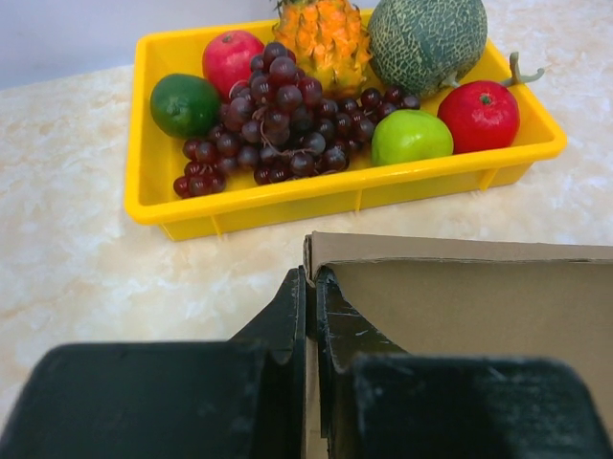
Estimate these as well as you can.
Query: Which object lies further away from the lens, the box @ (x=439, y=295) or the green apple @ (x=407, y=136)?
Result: The green apple, it's more distant.
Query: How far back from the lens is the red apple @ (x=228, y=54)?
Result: Somewhere near 37.1 cm.
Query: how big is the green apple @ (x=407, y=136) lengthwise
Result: Maybe 6.7 cm.
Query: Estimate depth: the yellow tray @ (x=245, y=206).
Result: I'd say 28.9 cm.
